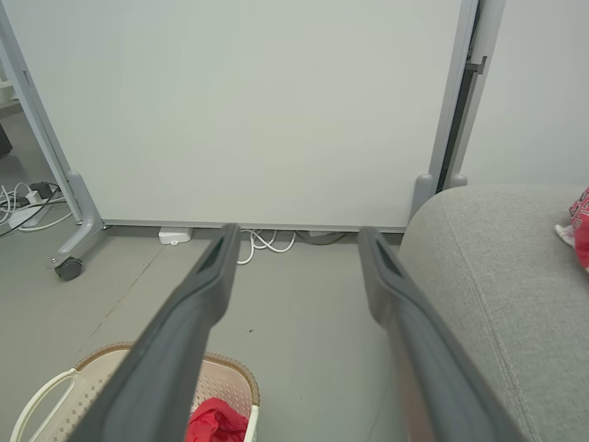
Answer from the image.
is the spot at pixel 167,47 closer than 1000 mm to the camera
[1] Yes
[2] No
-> 1
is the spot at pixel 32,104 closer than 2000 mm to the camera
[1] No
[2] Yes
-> 2
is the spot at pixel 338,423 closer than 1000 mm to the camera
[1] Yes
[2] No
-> 1
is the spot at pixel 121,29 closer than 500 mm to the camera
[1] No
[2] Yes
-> 1
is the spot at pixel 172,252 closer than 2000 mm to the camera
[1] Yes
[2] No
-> 1
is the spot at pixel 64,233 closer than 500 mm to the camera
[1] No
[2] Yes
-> 1
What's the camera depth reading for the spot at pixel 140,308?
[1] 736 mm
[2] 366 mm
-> 1
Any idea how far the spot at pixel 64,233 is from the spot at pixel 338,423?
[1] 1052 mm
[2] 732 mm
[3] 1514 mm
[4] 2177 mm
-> 1
